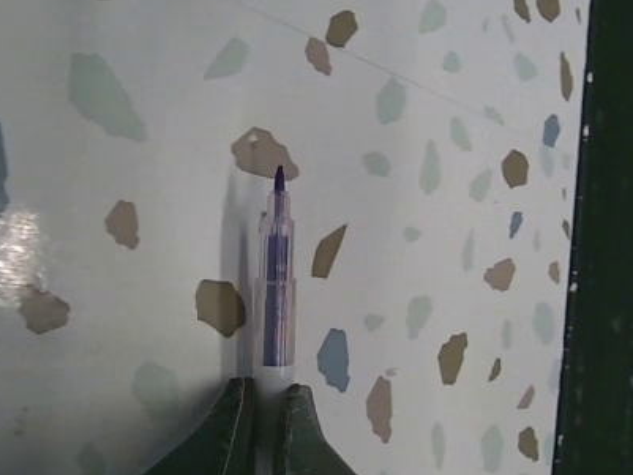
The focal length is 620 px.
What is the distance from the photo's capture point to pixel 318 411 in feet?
0.553

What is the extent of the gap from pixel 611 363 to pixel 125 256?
25.0cm

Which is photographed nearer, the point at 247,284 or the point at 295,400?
the point at 295,400

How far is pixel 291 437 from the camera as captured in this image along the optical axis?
10.3 cm

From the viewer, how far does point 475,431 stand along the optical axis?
0.727 feet

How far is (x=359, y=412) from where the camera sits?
0.589 ft

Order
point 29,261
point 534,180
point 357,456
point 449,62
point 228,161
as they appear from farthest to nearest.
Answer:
1. point 534,180
2. point 449,62
3. point 357,456
4. point 228,161
5. point 29,261

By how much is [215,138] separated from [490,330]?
133 mm

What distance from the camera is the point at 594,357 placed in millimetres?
281

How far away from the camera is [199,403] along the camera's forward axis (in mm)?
143

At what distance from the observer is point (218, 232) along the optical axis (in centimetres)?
14.8

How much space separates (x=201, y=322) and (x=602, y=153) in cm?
21.9

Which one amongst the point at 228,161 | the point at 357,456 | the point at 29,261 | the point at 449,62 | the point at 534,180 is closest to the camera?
the point at 29,261

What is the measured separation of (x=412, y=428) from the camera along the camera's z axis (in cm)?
19.7

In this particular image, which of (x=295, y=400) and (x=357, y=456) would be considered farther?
(x=357, y=456)

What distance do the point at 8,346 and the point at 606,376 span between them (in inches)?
10.50

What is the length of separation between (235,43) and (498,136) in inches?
4.60

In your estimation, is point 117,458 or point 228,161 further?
point 228,161

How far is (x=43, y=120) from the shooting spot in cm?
12.1

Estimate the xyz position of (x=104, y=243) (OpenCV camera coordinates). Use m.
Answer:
(-0.044, 0.001, 0.128)

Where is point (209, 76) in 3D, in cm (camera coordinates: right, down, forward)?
(-2.5, -3.7, 14.7)

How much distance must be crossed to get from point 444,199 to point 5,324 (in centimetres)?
14.2

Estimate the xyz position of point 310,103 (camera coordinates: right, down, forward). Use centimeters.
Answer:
(-0.2, -3.5, 16.8)
